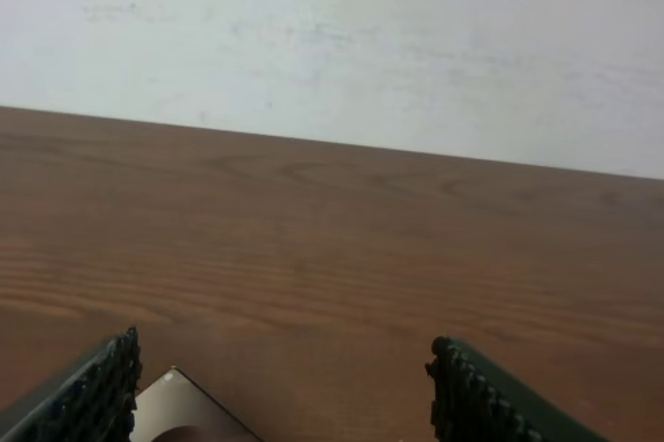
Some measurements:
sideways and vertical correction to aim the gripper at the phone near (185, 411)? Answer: Left by 2.4 in / down by 5.5 in
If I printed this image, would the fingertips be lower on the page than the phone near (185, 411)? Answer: No
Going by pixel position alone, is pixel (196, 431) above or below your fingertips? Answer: Below
